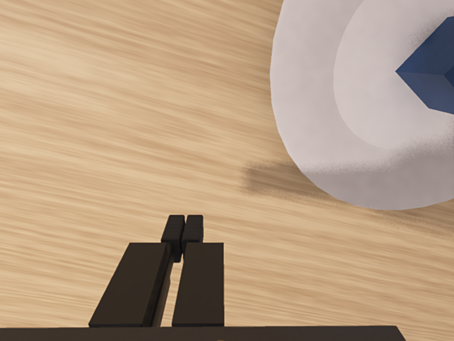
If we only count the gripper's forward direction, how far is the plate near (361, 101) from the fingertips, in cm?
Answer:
7.1
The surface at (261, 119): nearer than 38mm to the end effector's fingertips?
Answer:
No.
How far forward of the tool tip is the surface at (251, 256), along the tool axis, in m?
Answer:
0.076
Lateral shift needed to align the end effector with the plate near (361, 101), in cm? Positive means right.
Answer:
11.3
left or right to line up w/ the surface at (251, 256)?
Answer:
right
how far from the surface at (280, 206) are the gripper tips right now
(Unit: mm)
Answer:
106
